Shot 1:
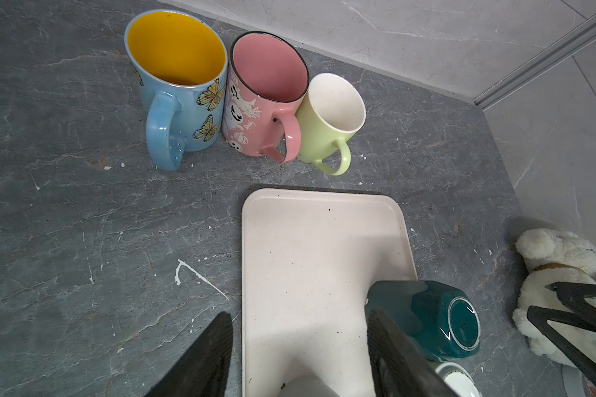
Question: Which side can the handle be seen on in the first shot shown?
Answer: left

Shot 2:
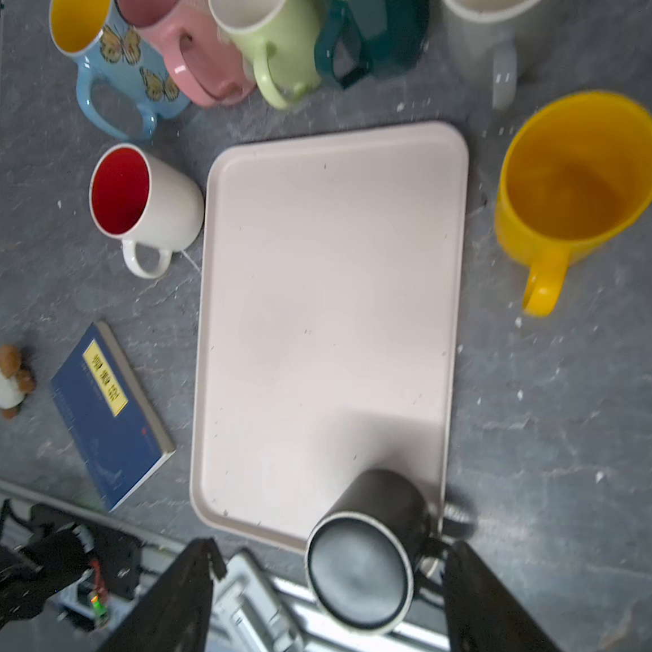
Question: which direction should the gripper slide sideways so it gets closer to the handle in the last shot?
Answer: right

